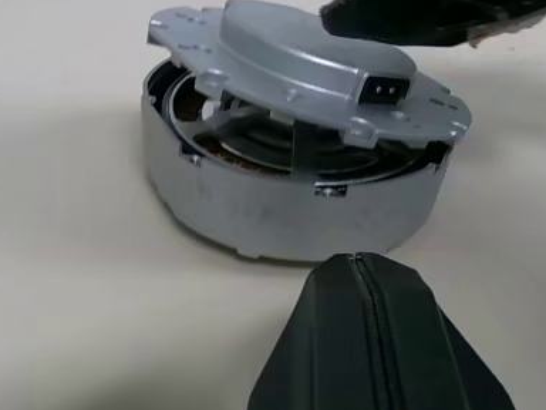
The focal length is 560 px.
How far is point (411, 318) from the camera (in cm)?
7.0
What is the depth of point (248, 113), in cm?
14.3
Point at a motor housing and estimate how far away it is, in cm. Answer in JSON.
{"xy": [283, 188], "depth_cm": 13.1}
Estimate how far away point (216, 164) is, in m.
0.133
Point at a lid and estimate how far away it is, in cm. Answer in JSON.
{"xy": [307, 70], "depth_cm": 12.8}
